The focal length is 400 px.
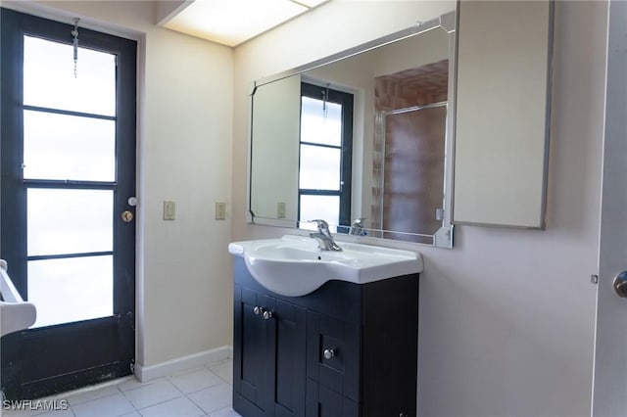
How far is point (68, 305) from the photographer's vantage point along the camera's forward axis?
217 centimetres

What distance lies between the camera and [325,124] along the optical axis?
80.0 inches

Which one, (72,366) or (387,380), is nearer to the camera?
(387,380)

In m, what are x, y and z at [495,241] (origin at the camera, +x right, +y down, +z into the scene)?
(0.62, 0.11, 1.37)

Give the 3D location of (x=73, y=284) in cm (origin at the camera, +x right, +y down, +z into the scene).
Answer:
(-129, 41, 218)

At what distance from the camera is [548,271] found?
1.25m

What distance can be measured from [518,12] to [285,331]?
1434 millimetres

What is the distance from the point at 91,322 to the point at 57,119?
111cm

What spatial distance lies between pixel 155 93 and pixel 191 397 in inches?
67.0

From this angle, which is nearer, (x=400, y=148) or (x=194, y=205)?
(x=400, y=148)

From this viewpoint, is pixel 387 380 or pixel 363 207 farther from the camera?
pixel 363 207

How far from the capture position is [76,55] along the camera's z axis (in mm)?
2139

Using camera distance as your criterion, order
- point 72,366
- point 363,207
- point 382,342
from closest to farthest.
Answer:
point 382,342 → point 363,207 → point 72,366

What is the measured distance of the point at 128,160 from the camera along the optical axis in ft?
7.63

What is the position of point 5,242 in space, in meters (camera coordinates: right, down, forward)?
(-1.51, 0.17, 1.98)

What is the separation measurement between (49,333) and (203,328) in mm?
829

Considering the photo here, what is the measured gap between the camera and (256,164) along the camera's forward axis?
245 centimetres

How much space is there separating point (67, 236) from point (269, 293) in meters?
1.20

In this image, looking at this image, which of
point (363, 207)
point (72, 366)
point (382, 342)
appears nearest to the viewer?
point (382, 342)

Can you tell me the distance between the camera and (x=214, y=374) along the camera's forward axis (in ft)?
8.02

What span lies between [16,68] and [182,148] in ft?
2.85

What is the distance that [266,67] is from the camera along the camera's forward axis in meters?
2.36

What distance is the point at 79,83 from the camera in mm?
2154
